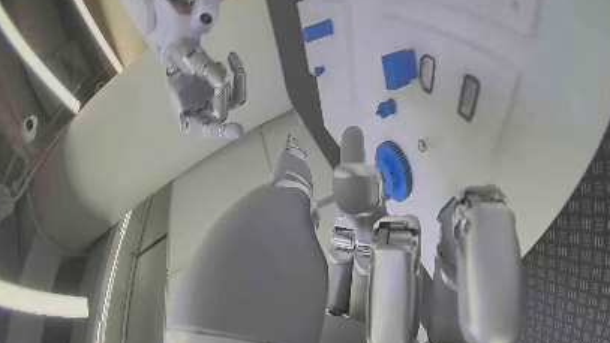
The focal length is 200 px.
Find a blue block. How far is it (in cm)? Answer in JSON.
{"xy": [399, 68], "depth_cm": 13.5}
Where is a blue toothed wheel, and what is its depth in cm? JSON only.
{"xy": [391, 162], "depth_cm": 20.4}
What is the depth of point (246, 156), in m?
1.48
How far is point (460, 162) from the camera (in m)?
0.13
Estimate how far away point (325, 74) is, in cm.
30.4
